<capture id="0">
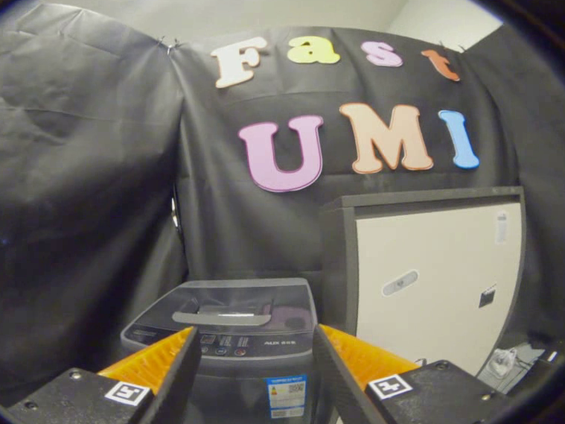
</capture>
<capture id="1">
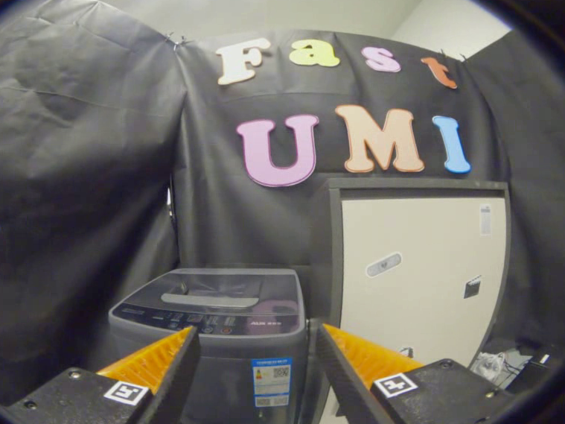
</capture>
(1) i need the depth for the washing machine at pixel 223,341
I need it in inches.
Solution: 10.5in.
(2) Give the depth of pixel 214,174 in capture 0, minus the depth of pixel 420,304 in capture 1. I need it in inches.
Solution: 9.4in.
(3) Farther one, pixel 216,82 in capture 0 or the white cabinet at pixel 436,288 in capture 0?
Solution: Pixel 216,82 in capture 0.
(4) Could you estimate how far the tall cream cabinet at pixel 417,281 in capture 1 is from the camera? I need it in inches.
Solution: 11.8in.
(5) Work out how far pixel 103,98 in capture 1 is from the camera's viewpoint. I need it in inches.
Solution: 15.5in.
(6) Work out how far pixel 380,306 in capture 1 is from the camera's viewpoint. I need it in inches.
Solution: 11.7in.
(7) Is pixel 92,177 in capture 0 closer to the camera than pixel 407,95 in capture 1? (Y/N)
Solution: Y.
